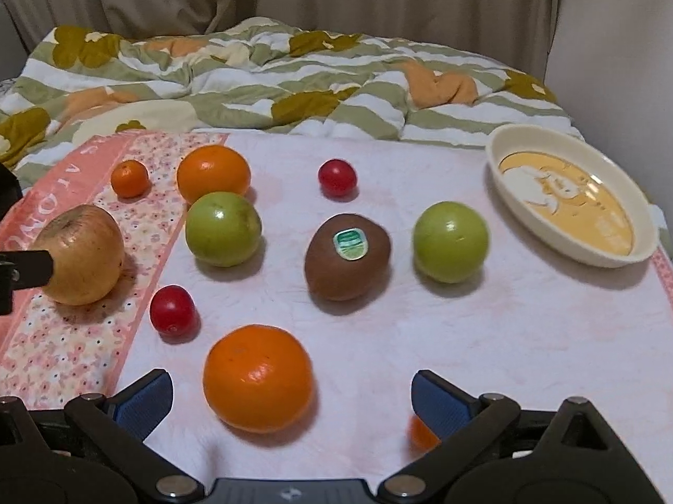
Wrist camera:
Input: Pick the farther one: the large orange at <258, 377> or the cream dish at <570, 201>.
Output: The cream dish.
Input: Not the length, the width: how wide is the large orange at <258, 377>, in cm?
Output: ~5.7 centimeters.
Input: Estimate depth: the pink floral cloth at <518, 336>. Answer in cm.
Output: ~22.9 centimeters.
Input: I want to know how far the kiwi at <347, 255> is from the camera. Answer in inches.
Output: ~9.1 inches.
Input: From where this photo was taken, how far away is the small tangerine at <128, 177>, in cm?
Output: ~31.9 centimeters.
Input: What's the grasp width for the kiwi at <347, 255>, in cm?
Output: ~5.0 centimeters.
